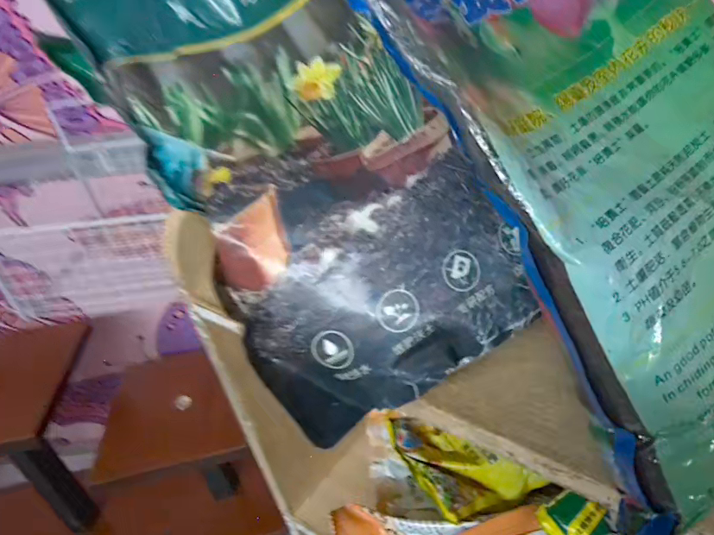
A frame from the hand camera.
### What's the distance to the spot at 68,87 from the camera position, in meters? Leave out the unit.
0.679

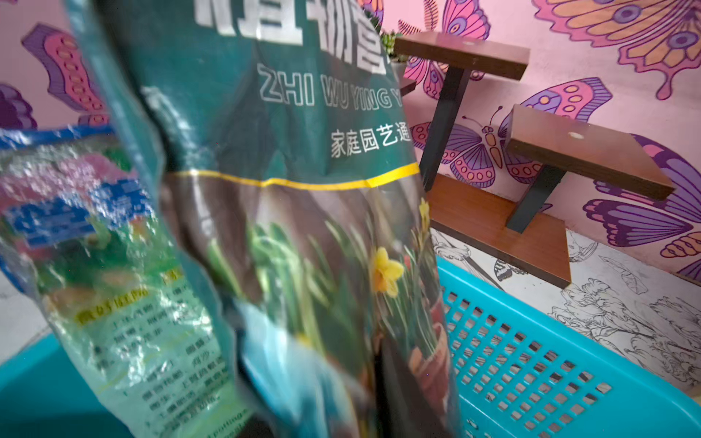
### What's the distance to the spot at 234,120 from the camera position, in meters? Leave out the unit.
0.066

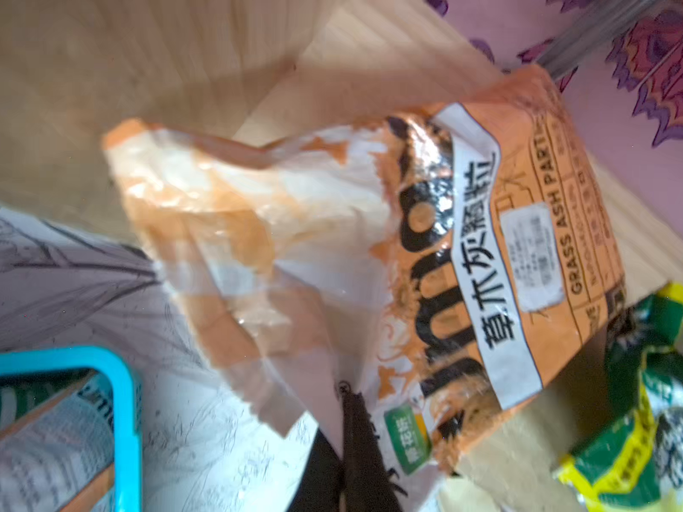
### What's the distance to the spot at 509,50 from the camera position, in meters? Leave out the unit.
0.440

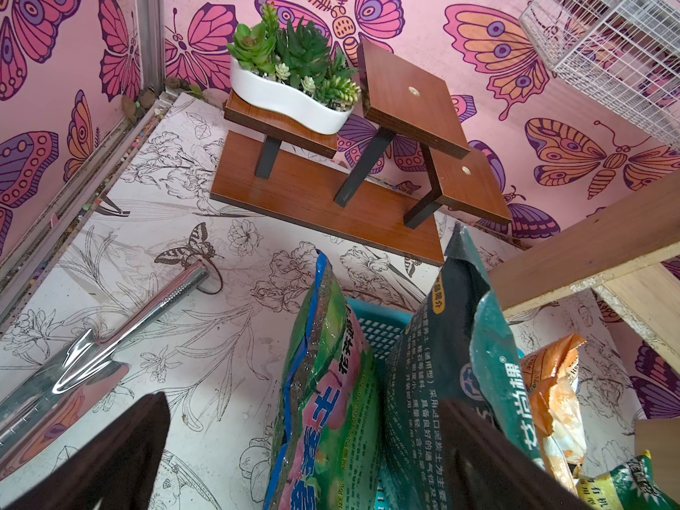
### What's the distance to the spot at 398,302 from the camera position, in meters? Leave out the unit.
0.519

